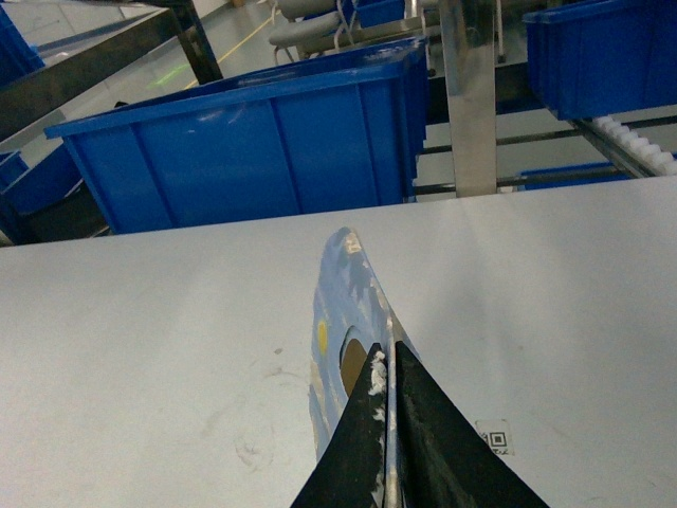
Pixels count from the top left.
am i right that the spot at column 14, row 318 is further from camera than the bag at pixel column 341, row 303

yep

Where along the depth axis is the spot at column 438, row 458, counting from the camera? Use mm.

66 millimetres

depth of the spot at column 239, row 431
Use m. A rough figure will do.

0.28 metres

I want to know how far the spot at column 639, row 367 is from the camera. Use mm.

254 millimetres

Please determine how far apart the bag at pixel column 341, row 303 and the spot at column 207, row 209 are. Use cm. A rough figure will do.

47 centimetres

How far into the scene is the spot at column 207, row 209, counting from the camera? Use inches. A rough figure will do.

23 inches

